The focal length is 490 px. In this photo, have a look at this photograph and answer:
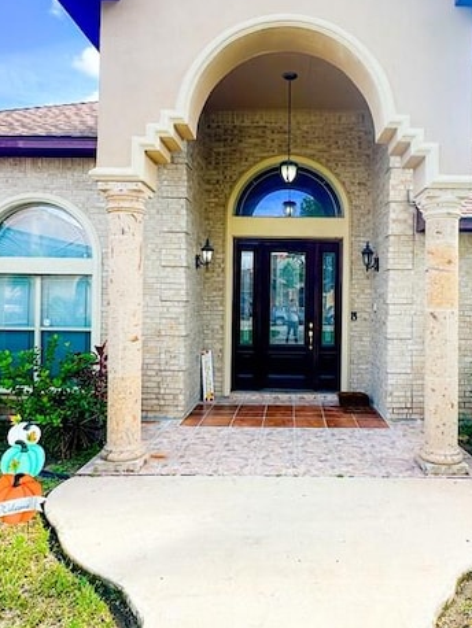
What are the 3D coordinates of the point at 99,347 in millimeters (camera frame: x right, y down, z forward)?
(-1852, 446, 7153)

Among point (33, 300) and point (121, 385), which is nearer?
point (121, 385)

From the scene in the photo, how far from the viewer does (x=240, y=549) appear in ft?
12.4

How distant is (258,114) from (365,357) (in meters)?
4.88

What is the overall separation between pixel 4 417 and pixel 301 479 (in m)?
5.13

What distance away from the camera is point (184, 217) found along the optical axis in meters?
7.37

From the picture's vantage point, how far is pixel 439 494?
4584mm

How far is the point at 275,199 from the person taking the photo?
30.4 ft

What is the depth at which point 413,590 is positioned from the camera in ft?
10.3

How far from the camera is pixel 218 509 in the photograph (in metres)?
4.45

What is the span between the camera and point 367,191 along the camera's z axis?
8.70m

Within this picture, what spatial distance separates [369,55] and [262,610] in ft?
16.7

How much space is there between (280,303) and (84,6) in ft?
18.4

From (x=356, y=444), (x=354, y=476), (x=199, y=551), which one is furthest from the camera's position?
(x=356, y=444)

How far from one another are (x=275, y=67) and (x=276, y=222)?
2863 mm

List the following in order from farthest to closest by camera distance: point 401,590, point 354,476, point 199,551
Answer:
point 354,476 → point 199,551 → point 401,590

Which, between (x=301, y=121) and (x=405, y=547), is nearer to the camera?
(x=405, y=547)

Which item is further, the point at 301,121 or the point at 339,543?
the point at 301,121

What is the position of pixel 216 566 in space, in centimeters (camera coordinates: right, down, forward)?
(-11, 175, 354)

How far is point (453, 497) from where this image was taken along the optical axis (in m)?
4.51

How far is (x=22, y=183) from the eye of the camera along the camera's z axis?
26.2ft

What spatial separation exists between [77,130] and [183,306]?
3181mm

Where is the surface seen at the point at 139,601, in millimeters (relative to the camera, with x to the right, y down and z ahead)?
(-574, 1774, 3222)
